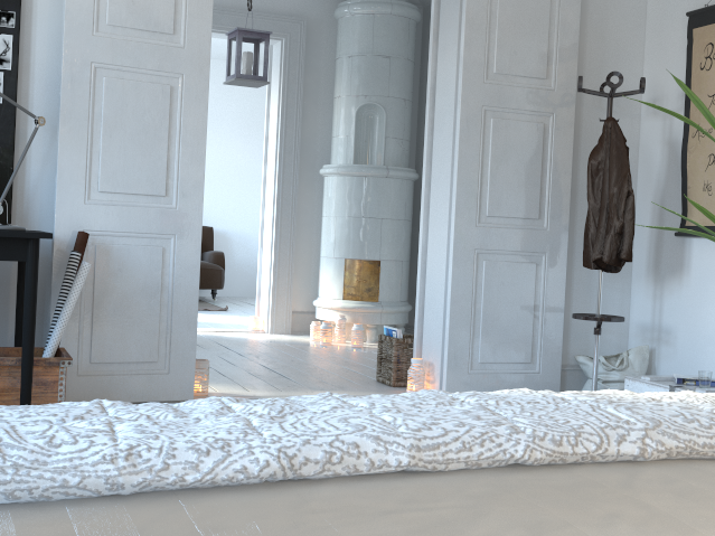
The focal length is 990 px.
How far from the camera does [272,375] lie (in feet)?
18.3

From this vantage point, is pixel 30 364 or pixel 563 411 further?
pixel 30 364

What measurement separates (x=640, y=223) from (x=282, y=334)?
3.33 meters

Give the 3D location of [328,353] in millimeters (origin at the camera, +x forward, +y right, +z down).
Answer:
(6757, -199, 578)

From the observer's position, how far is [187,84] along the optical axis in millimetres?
4399

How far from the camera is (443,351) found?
5.05m

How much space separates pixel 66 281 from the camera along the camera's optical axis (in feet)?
13.2

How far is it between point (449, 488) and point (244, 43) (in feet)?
17.3

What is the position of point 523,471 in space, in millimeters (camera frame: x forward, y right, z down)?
(1068, 176, 217)

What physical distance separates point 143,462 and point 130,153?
351 cm

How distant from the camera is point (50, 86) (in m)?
4.27

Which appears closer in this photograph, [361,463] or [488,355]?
[361,463]

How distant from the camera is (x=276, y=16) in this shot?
25.3 ft

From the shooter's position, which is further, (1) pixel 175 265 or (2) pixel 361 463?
(1) pixel 175 265

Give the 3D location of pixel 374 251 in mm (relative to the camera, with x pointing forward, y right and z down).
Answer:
(7490, 125, -127)

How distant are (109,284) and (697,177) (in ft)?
9.48

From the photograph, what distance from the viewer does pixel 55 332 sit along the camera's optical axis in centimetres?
391

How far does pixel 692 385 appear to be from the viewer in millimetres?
4588

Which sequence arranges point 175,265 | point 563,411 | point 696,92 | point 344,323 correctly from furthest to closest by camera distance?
point 344,323 → point 696,92 → point 175,265 → point 563,411

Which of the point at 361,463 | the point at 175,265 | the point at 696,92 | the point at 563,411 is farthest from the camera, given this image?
the point at 696,92

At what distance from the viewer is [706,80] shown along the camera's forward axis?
4.91 metres

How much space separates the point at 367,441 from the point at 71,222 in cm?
340

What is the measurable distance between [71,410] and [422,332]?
4.28 meters
